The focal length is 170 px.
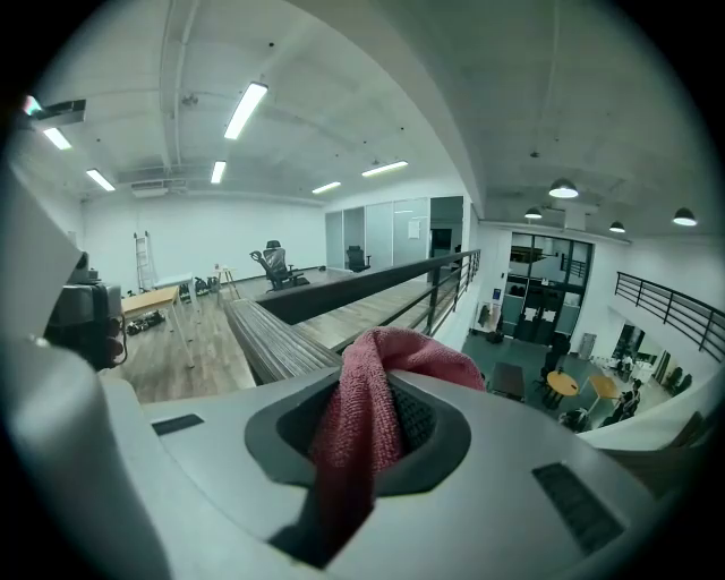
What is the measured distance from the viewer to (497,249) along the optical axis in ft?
18.487

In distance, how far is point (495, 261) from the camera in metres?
5.766

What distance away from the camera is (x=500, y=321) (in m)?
6.041

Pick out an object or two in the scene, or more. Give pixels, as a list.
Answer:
- handrail (266, 334)
- cloth (414, 351)

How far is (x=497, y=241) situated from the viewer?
5583 millimetres

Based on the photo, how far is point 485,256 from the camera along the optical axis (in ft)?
19.501
